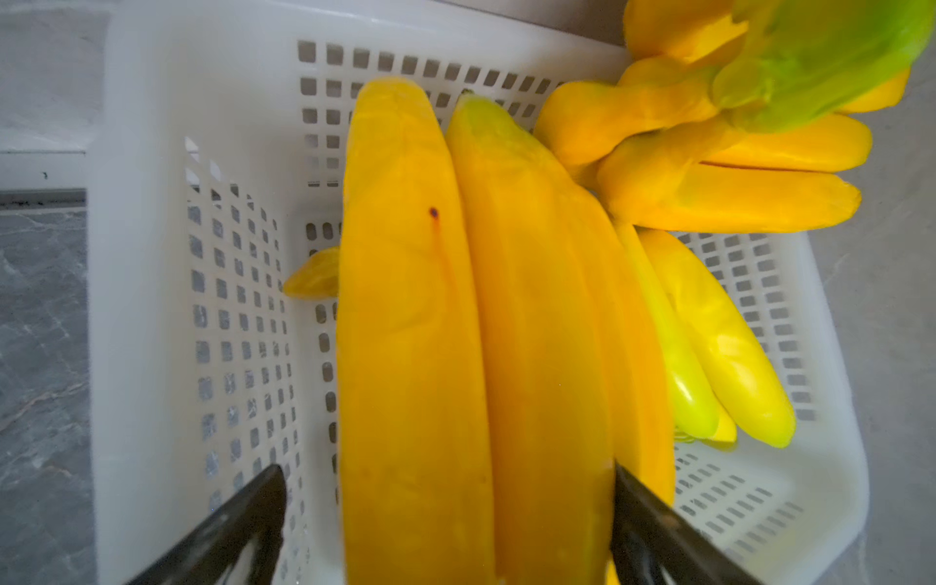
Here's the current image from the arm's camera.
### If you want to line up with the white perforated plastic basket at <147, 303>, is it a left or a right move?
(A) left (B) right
A

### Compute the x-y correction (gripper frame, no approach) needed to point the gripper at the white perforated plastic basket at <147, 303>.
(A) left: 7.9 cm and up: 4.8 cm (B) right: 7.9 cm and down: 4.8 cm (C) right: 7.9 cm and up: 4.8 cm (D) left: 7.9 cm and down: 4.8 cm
A

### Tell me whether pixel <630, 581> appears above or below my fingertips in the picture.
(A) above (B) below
B

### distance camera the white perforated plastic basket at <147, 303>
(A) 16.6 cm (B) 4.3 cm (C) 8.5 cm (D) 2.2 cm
C

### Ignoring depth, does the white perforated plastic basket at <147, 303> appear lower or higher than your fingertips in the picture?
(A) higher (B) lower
A

